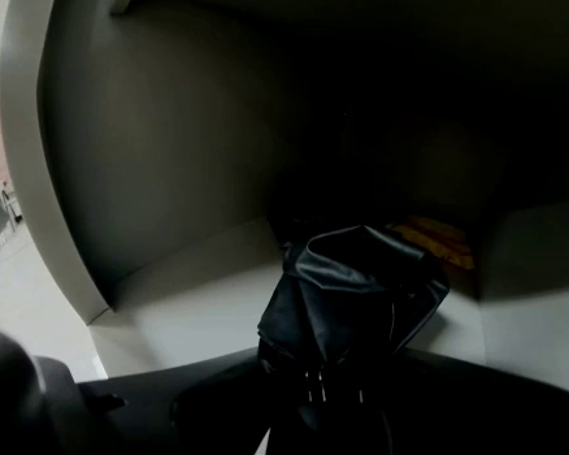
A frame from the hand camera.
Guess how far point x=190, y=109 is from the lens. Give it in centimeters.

14.4 centimeters.

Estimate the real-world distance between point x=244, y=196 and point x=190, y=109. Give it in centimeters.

10.5 centimeters.

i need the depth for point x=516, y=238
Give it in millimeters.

111 millimeters.

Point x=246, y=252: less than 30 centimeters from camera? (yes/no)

Yes.

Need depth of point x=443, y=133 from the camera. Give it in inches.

8.6 inches.

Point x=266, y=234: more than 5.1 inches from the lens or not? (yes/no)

Yes.

